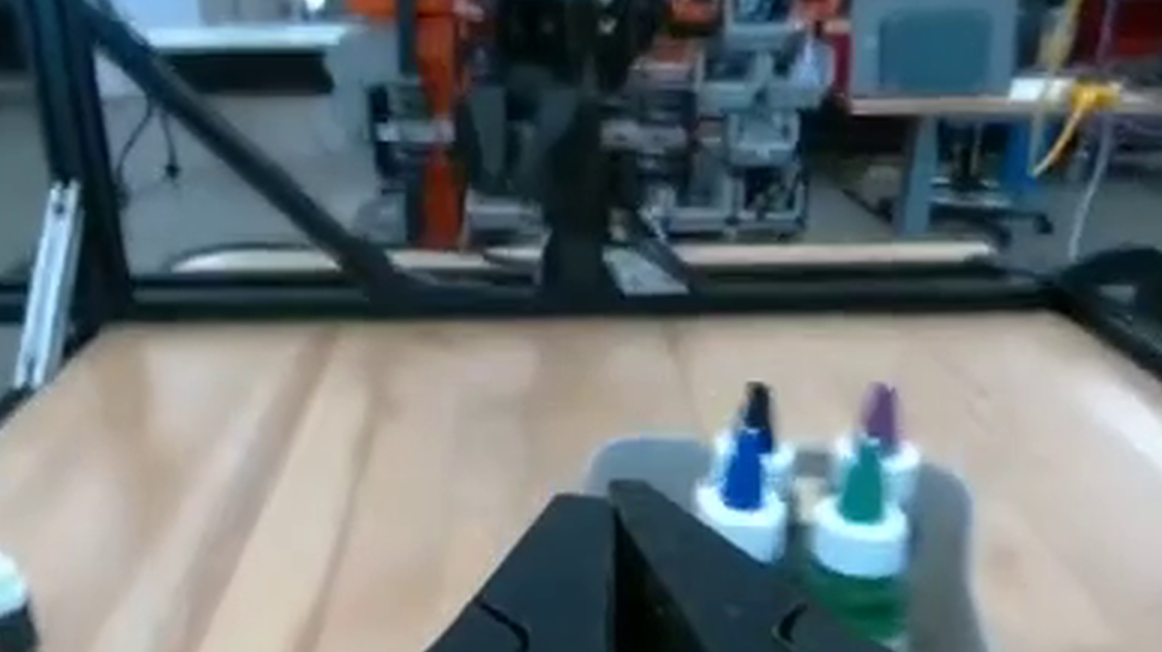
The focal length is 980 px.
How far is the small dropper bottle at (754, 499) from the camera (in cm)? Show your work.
Actual size ≈ 2.6 cm
Endpoints: (721, 474), (788, 525)
Apparent size = √((788 - 721)² + (525 - 474)²) = 84 px
Distance = focal length × actual size / apparent size = 980 × 2.6 / 84 = 30.3 cm
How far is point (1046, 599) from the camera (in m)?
0.415
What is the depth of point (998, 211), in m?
3.485
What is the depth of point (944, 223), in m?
3.506
